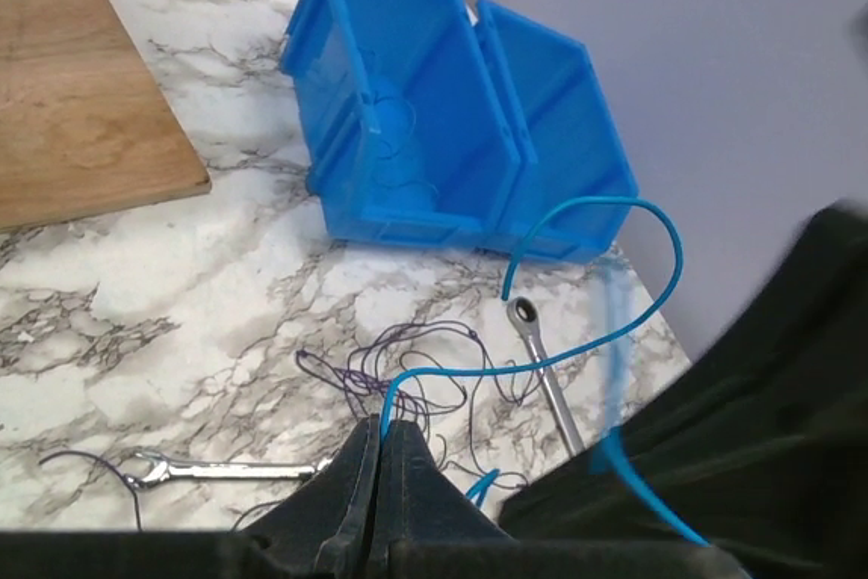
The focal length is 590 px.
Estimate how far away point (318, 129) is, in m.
0.51
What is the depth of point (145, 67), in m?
0.46
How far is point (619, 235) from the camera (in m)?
0.76
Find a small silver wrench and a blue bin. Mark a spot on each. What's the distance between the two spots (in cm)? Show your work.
Small silver wrench: at (523, 315), depth ≈ 60.0 cm
Blue bin: at (416, 164), depth ≈ 60.1 cm
Offset in the image plane ≈ 18.8 cm
Depth offset = 60.1 − 60.0 = 0.1 cm
Straight-line distance = √(offset in the image plane² + depth offset²) = √(18.8² + 0.1²) = 18.8 cm
